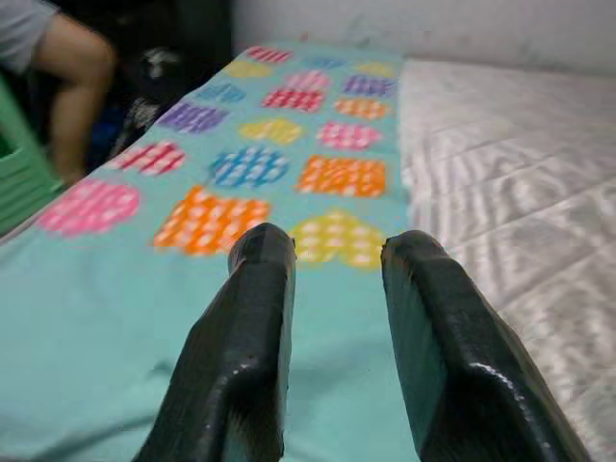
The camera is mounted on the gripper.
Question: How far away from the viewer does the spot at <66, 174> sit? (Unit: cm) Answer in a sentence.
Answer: The camera's distance to the spot at <66, 174> comes out to 109.1 cm.

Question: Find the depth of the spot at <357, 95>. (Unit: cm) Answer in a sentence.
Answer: The camera sees the spot at <357, 95> at a depth of 92.7 cm.

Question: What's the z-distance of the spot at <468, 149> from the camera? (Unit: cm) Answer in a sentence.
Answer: The spot at <468, 149> lies at roughly 71.9 cm from the camera.

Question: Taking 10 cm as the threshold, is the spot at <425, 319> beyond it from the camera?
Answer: No.

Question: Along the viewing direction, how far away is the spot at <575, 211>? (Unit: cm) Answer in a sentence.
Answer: As far as I can tell, the spot at <575, 211> is 55.9 cm from the camera.

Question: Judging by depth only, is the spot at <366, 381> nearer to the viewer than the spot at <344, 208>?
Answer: Yes.

